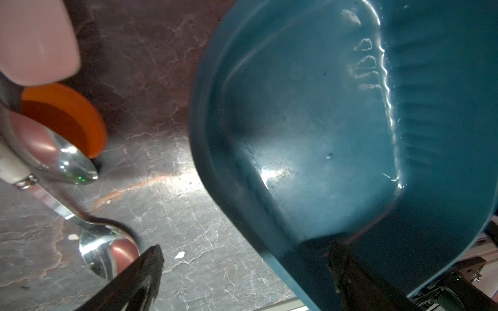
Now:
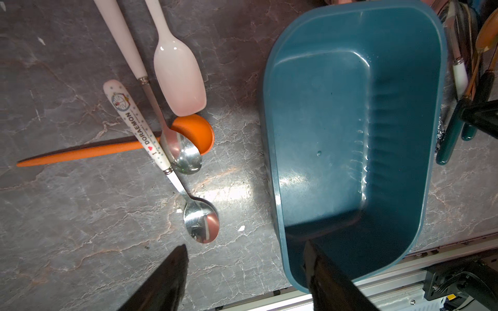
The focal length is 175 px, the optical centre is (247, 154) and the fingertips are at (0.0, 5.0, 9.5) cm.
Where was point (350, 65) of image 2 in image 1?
[351, 16]
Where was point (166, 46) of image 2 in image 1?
out of view
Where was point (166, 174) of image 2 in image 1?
[20, 188]
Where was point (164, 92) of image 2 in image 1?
out of view
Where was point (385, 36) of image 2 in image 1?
out of view
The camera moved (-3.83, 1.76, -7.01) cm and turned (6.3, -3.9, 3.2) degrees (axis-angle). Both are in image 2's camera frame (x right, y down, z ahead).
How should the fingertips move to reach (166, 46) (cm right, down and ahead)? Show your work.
Same point in image 1: out of view, so can't triangulate
Depth ~ 15.2 cm
Right of the camera ~ -7.0 cm
Down from the camera ~ -8.8 cm
From the fingertips = (right, down, depth) - fingertips = (-7.0, -8.8, 15.2) - (0.0, 5.0, 9.5) = (-7.0, -13.8, 5.7) cm
If I closed now, would that point be between the fingertips? no
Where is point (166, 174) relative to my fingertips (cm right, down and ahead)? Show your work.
Same point in image 1: (20, 188)
Lens distortion: small
Corrected for the turn = (20, 188) rotated by (-6.3, 3.9, -3.2) degrees = (46, 217)
Disparity in x = 46 - 166 = -120 px
Pixels from centre = 46 - 247 = -201 px
Depth = (focal length * move right - pixels from centre * move ahead) / disparity = (175 * (-3.83) - (-201) * (-7.01)) / (-120) = (-670.25 - 1409.01) / (-120) = -2079.26 / (-120) = 17.3 cm
Right of the camera ~ -8.0 cm
Down from the camera ~ 1.8 cm
From the fingertips = (right, down, depth) - fingertips = (-8.0, 1.8, 17.3) - (0.0, 5.0, 9.5) = (-8.0, -3.2, 7.8) cm
If I closed now, would that point be between the fingertips? no
